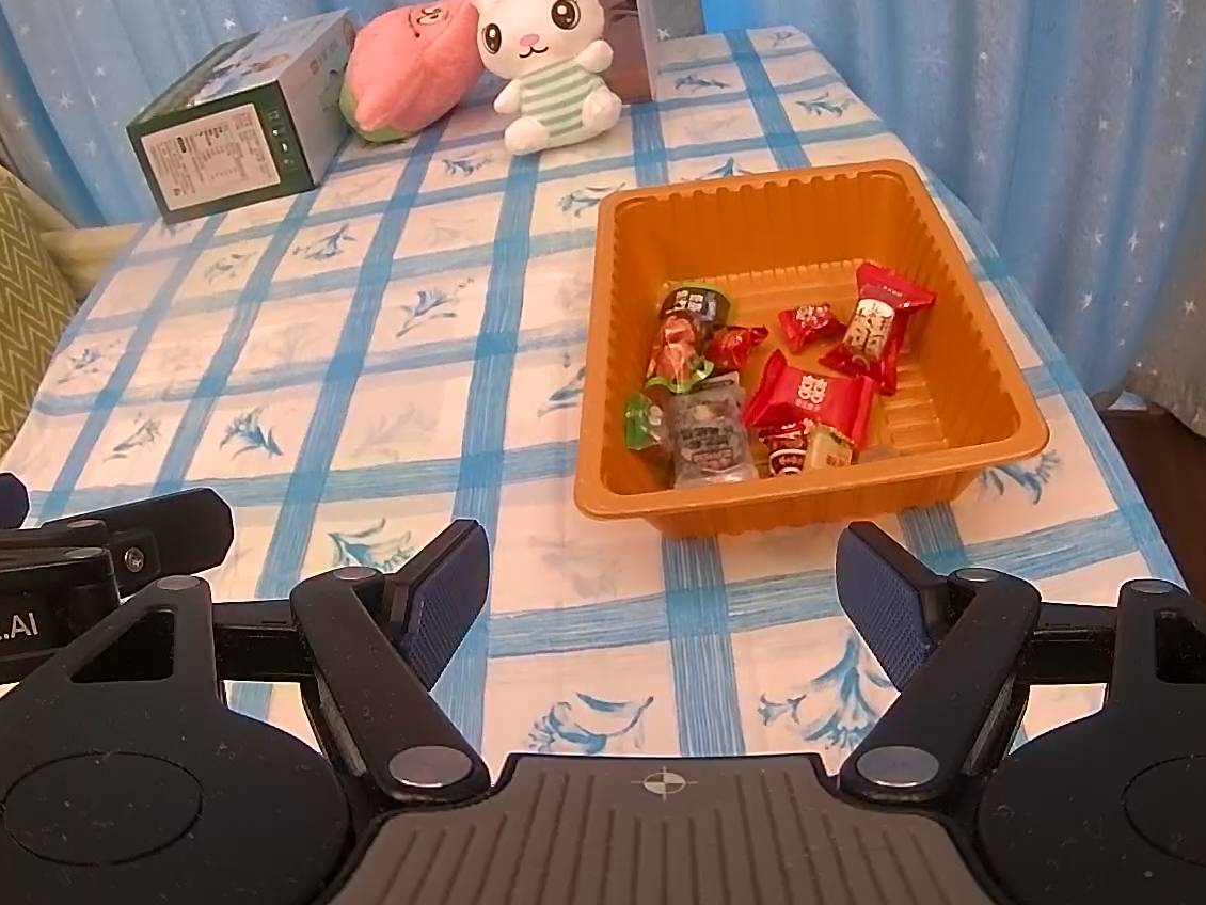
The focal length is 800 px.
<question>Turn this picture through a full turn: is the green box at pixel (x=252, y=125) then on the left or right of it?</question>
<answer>left</answer>
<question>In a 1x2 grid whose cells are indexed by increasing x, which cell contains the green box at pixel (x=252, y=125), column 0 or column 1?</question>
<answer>column 0</answer>
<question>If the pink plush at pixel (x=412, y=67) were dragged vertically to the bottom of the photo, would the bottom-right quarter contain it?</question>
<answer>no</answer>
